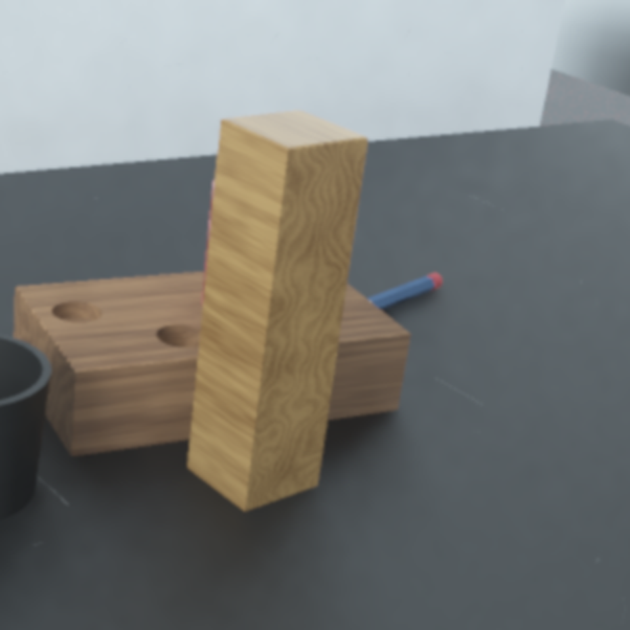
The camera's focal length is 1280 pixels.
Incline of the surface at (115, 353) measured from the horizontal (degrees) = 0
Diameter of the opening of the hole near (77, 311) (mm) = 25
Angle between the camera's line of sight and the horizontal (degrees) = 23
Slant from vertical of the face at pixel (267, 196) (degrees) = 0
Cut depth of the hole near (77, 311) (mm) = 9
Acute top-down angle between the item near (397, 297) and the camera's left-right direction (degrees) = 51
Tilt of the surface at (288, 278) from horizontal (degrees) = 90
